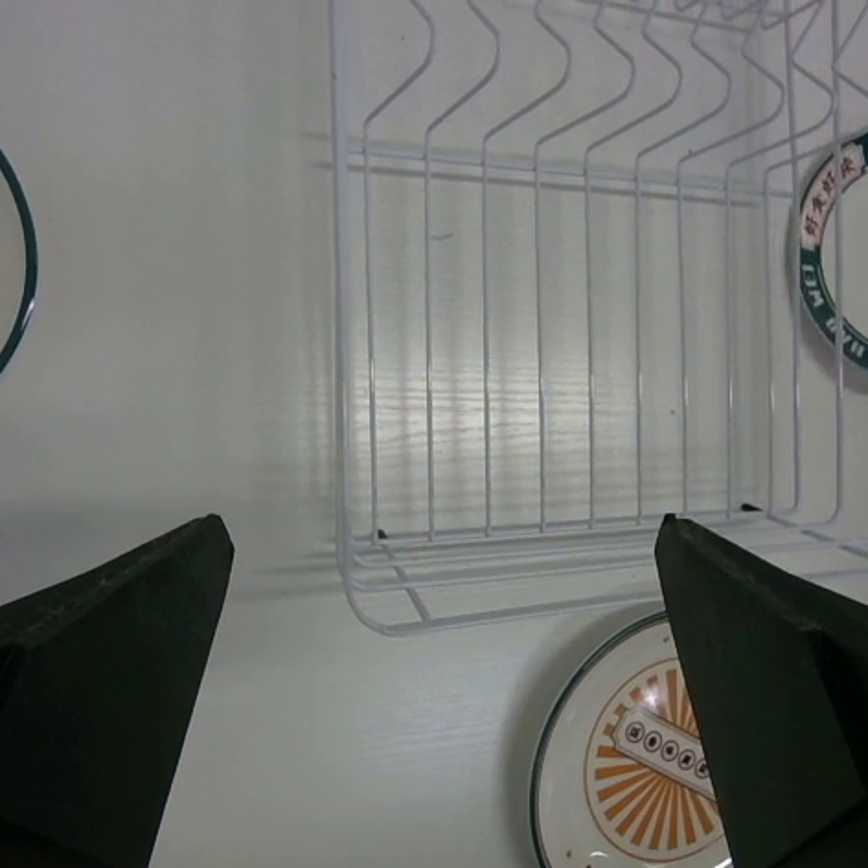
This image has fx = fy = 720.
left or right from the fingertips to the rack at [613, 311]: right
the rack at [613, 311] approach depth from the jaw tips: 24.8 cm
